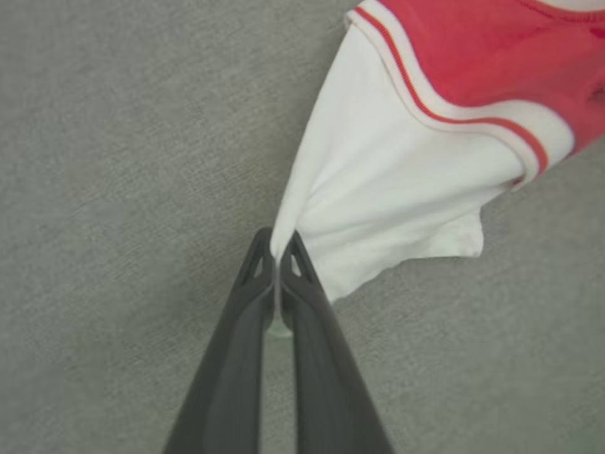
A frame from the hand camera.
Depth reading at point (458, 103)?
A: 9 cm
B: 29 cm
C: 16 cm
C
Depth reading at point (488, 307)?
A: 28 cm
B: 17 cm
B
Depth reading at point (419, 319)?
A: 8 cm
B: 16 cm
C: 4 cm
B
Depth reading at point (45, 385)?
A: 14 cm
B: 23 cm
A
